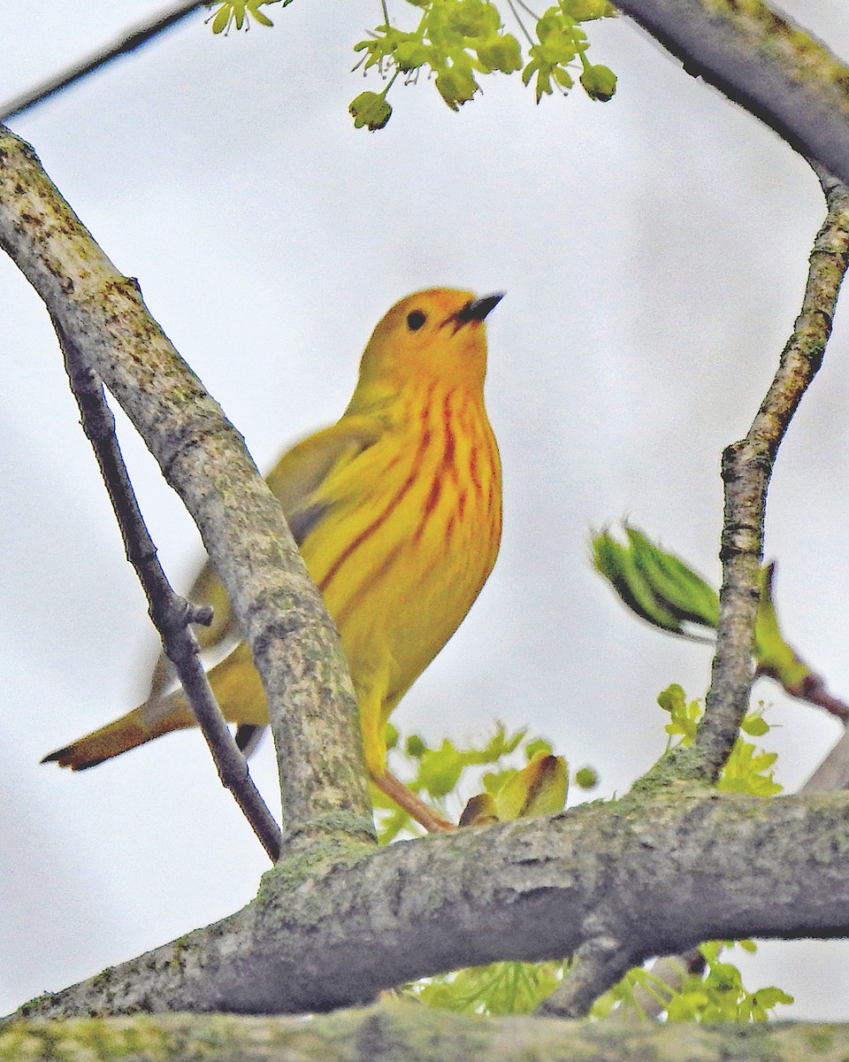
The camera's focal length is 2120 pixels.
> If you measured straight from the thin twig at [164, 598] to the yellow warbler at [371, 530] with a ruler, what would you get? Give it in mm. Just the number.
104
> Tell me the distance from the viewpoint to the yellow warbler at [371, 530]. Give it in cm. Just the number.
40.3
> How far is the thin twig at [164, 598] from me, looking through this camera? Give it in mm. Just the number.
302
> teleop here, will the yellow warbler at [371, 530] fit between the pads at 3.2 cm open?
nope
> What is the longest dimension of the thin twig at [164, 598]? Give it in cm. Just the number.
8.4
